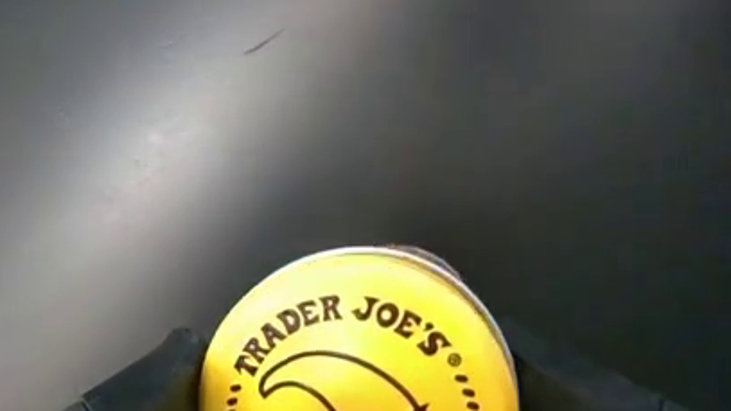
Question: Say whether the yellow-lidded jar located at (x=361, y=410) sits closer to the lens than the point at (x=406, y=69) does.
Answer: yes

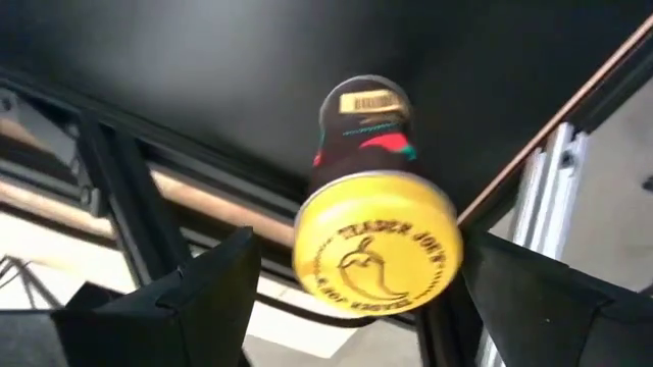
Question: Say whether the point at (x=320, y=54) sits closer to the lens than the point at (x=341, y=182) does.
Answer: no

